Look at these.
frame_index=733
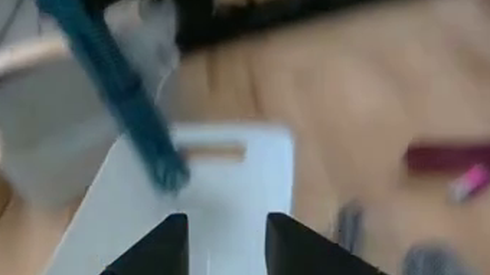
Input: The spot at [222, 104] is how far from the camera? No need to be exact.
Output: 50 centimeters
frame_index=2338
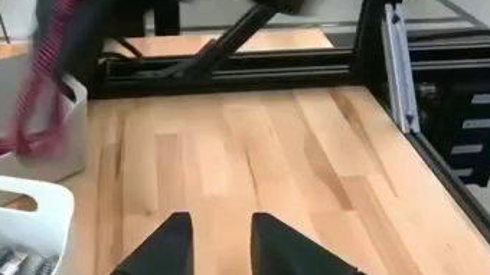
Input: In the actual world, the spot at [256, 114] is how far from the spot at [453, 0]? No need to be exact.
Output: 307 centimeters
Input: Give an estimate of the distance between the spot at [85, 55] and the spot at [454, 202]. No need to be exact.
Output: 38 centimeters
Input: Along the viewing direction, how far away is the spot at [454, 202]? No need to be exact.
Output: 46 centimeters
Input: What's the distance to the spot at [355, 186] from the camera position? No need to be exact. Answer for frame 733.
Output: 38 centimeters
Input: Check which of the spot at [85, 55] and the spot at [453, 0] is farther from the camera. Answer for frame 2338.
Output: the spot at [453, 0]
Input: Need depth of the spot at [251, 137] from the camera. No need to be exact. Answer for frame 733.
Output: 33 centimeters
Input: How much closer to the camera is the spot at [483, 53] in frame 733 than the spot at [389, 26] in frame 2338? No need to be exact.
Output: 10 centimeters
